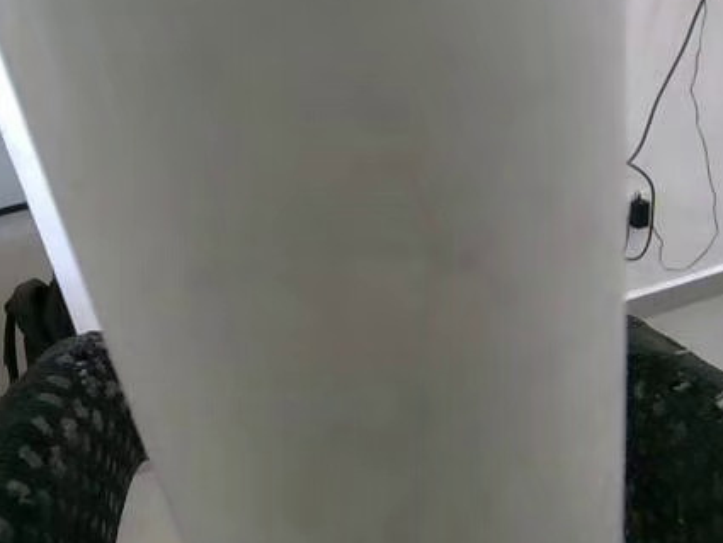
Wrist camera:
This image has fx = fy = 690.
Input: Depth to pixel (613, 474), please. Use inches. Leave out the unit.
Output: 2.6
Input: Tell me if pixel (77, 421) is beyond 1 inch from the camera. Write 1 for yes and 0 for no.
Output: 1
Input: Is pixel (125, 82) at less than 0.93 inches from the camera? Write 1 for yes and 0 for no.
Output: 0
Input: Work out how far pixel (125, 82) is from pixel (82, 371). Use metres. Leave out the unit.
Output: 0.039
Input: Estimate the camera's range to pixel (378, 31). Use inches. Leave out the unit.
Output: 1.7
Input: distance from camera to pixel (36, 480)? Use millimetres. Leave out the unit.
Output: 61
